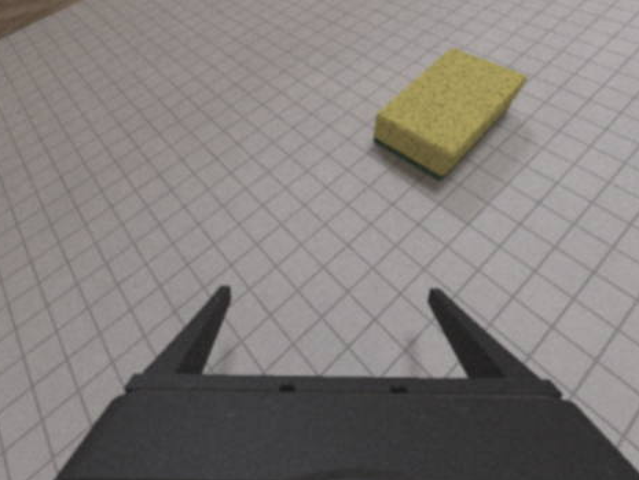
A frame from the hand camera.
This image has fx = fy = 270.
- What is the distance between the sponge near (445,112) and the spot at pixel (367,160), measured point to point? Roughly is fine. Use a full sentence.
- Between the sponge near (445,112) and the spot at pixel (367,160), the distance is 0.07 meters.
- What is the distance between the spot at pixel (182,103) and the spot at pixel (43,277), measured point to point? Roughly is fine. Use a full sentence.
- Between the spot at pixel (182,103) and the spot at pixel (43,277), the distance is 0.21 meters.
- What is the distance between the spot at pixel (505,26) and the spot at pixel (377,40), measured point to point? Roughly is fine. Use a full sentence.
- Between the spot at pixel (505,26) and the spot at pixel (377,40), the distance is 0.14 meters.
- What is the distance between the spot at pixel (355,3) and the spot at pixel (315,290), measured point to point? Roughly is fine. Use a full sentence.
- Between the spot at pixel (355,3) and the spot at pixel (315,290), the distance is 0.38 meters.
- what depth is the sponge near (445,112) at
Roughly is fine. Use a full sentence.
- The sponge near (445,112) is at a depth of 0.21 meters.
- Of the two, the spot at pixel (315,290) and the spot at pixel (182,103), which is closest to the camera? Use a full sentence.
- Of the two, the spot at pixel (315,290) and the spot at pixel (182,103), the one nearest the camera is the spot at pixel (315,290).
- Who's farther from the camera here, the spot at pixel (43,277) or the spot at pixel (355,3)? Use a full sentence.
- Between the spot at pixel (43,277) and the spot at pixel (355,3), the more distant from the lens is the spot at pixel (355,3).
